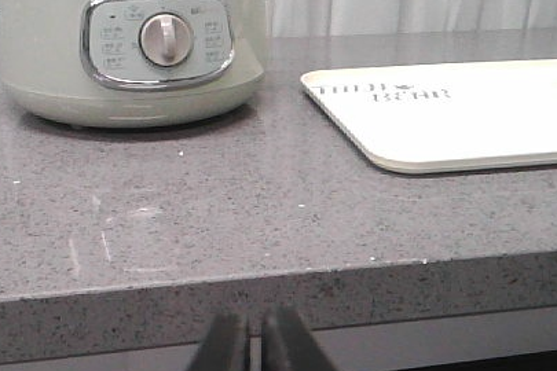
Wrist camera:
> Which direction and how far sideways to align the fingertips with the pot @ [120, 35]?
Left by 9.2 cm
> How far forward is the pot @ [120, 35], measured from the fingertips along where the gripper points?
41.9 cm
